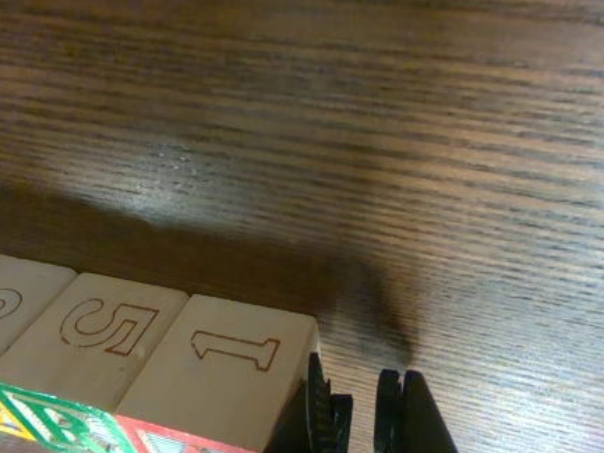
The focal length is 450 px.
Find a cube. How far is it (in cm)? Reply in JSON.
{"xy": [62, 377], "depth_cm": 8.7}
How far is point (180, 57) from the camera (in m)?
0.07
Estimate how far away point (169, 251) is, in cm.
9.7
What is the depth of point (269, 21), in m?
0.06
